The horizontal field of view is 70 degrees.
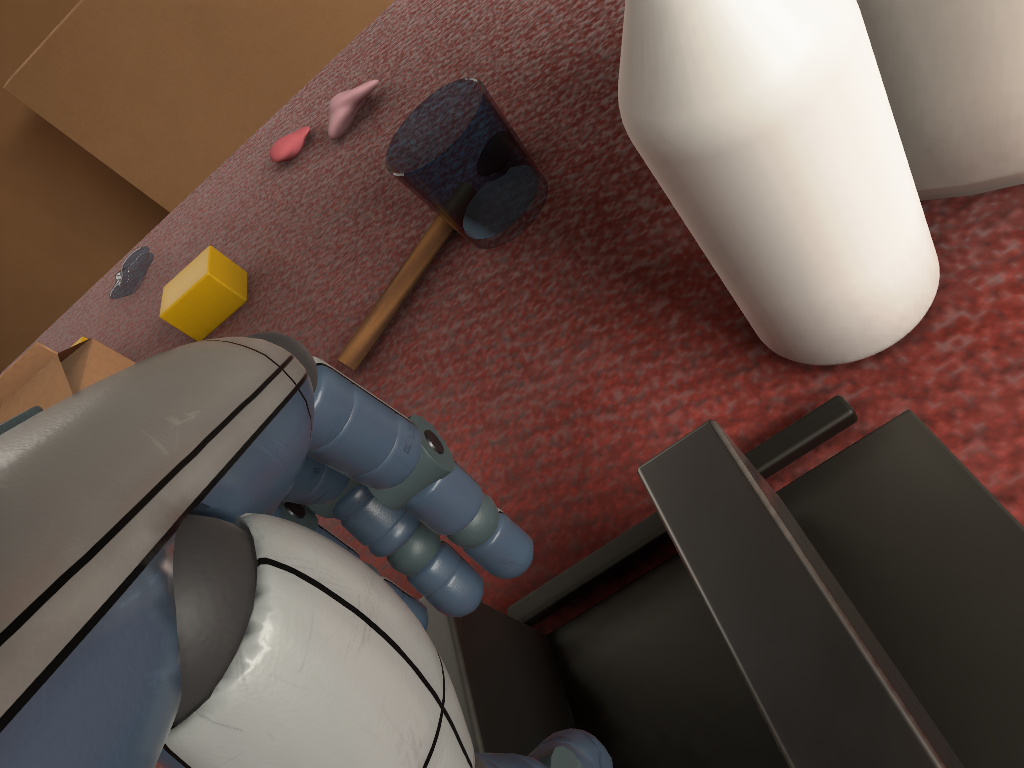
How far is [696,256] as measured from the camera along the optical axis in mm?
340

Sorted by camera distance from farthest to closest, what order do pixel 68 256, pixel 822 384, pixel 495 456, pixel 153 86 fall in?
pixel 68 256 → pixel 153 86 → pixel 495 456 → pixel 822 384

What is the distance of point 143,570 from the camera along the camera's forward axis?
2.72 inches

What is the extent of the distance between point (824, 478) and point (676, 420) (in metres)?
0.065

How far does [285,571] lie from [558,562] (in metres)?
0.228

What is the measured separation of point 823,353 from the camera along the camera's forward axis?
0.262 meters

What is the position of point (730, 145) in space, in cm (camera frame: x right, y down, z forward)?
(5.7, -6.2, 19.2)

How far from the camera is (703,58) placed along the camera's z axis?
183 millimetres

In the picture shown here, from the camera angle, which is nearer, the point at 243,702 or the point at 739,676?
the point at 243,702

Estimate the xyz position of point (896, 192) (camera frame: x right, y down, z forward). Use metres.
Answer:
(0.115, -0.057, 0.220)

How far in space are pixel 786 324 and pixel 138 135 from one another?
163.0 centimetres

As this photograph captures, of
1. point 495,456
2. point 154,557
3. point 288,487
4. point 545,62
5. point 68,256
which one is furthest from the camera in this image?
point 68,256

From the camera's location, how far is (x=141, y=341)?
2.341 ft

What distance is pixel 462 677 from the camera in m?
0.219

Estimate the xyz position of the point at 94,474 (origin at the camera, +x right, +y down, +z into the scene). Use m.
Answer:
(-0.041, 0.009, 0.073)

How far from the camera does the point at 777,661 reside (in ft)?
0.557

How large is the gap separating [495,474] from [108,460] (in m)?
0.272

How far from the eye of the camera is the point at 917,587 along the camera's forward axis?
0.218 m

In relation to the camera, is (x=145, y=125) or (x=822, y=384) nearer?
(x=822, y=384)

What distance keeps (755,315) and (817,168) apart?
0.236 feet

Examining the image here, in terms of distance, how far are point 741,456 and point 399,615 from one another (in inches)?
5.73

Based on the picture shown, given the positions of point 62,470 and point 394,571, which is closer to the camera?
point 62,470

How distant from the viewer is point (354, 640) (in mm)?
81
